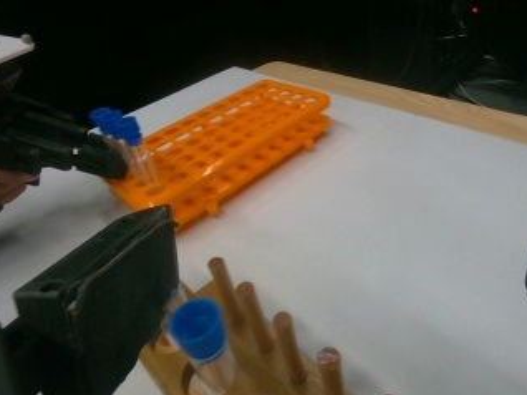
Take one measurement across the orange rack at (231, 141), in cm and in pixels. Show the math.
Actual size ≈ 23.7 cm
Edges: (124, 202), (328, 103)
Apparent size = √((328 − 124)² + (202 − 103)²) = 227 px
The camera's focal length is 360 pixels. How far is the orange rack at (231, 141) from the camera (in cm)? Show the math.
Depth = focal length × actual size / apparent size = 360 × 23.7 / 227 = 37.6 cm
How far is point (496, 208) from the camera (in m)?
0.31
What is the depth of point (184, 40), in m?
1.15
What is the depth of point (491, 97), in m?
1.78
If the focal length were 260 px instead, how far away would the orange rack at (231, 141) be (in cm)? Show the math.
Depth = focal length × actual size / apparent size = 260 × 23.7 / 227 = 27.1 cm
